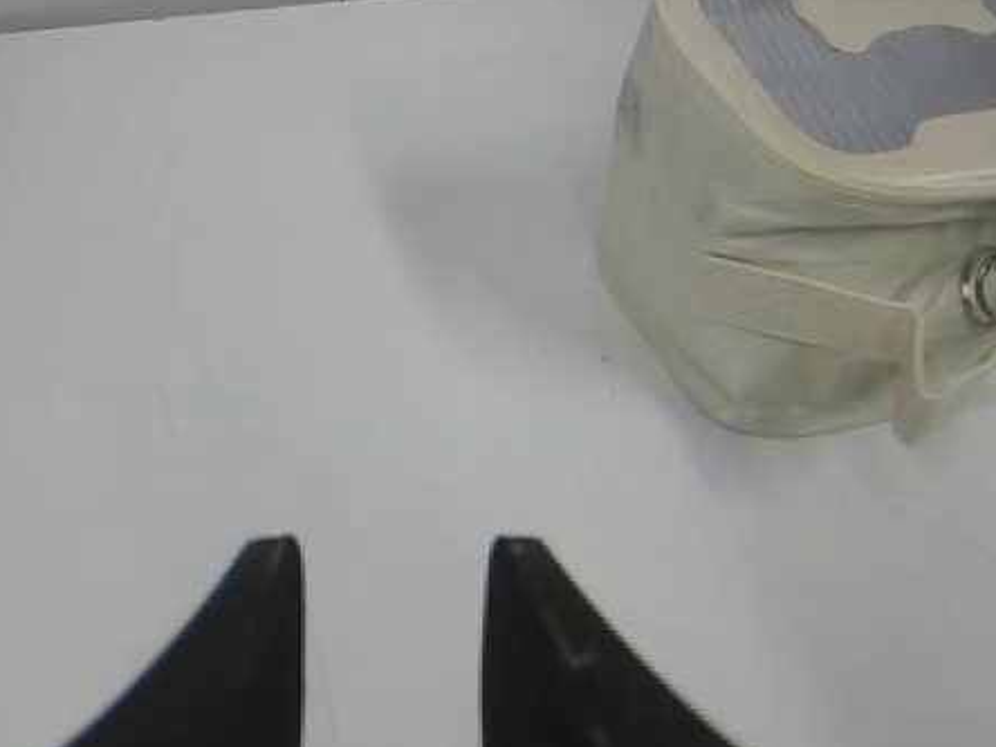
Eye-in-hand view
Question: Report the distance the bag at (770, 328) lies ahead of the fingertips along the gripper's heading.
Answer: About 299 mm along the axis.

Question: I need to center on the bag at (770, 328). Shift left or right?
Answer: Looks like right.

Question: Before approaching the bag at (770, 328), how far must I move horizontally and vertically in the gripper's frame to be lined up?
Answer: Go 151 mm to the right and 84 mm down.

